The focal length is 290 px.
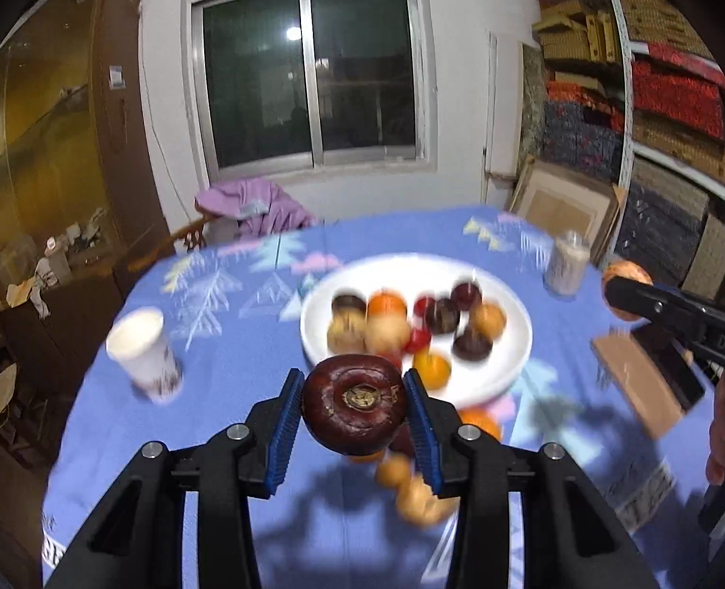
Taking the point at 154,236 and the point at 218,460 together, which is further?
the point at 154,236

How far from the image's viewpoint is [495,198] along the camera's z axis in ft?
4.951

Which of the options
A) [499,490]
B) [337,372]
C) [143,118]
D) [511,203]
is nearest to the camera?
[499,490]

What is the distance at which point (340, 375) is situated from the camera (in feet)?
0.355

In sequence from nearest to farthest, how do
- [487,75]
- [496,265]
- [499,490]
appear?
[499,490] < [496,265] < [487,75]

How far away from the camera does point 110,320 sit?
0.784m

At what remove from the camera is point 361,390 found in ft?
0.348

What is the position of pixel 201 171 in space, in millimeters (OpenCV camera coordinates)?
(-775, -608, 1183)

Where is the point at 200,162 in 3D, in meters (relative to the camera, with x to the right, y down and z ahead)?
(-0.778, -0.651, 1.164)

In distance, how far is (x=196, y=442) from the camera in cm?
21.8

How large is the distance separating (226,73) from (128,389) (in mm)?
1488

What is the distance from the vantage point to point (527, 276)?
17.24 inches

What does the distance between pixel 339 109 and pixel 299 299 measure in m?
1.263

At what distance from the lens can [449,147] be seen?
1.336 meters

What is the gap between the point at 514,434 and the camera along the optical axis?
0.720 ft

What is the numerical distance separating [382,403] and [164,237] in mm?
1447

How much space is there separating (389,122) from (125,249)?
1.362 meters

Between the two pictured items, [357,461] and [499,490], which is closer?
[499,490]

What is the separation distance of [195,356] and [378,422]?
30.7 centimetres

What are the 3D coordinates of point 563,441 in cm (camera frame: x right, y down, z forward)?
(19.1, 13.5, 20.2)

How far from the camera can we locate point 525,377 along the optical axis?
0.891ft

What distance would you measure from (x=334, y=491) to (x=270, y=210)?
100.1 centimetres
